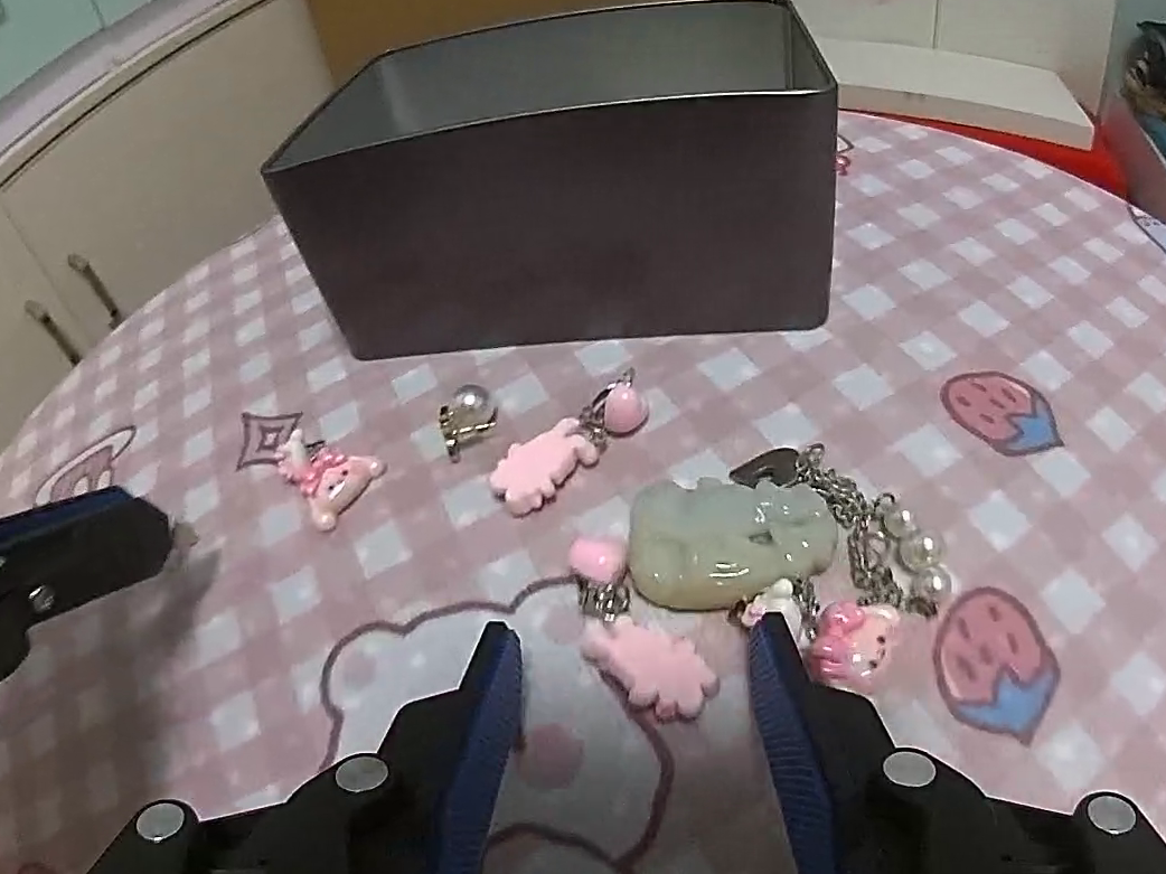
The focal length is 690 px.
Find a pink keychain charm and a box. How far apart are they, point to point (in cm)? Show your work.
Pink keychain charm: at (532, 472), depth ≈ 15.5 cm
Box: at (594, 174), depth ≈ 14.8 cm
Offset across the image ≈ 7.0 cm
Depth offset = 15.5 - 14.8 = 0.7 cm
Straight-line distance = sqrt(offset across the image^2 + depth offset^2) = sqrt(7.0^2 + 0.7^2) = 7.0 cm
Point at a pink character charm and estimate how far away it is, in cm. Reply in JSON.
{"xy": [334, 477], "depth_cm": 16.5}
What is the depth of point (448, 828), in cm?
7.2
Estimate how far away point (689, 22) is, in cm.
19.2
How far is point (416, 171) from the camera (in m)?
0.148
